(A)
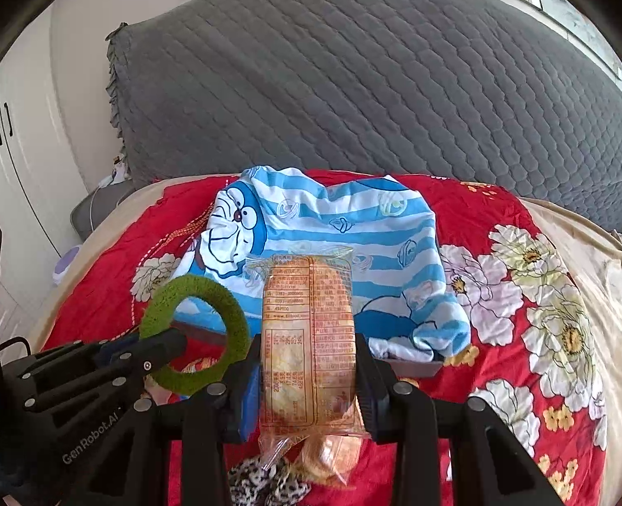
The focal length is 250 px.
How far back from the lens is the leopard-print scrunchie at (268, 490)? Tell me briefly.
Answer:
That's 12.4 cm.
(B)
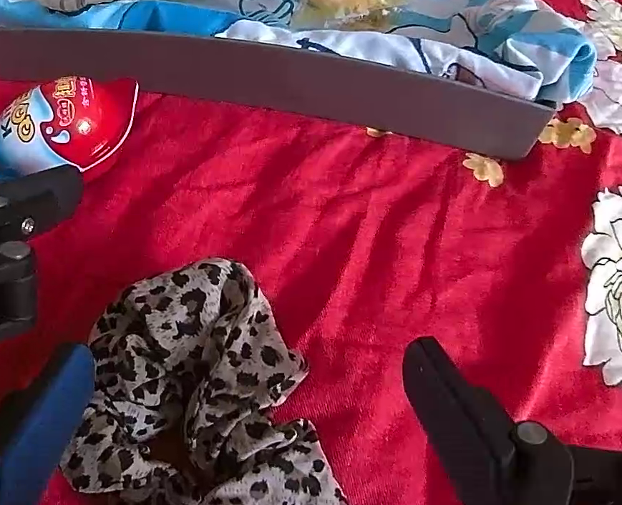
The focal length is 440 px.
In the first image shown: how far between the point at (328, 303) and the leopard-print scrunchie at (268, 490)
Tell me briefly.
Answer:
Roughly 16.1 cm.
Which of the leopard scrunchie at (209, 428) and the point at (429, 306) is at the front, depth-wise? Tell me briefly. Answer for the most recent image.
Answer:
The leopard scrunchie at (209, 428) is in front.
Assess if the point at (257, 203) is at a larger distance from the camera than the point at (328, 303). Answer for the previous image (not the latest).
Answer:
Yes.
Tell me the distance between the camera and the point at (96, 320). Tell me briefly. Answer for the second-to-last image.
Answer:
Maybe 26.8 cm.
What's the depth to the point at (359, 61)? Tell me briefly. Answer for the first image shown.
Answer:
The point at (359, 61) sits about 42.6 cm away.
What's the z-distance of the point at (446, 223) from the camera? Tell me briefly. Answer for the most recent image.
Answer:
I'd say 17.4 cm.
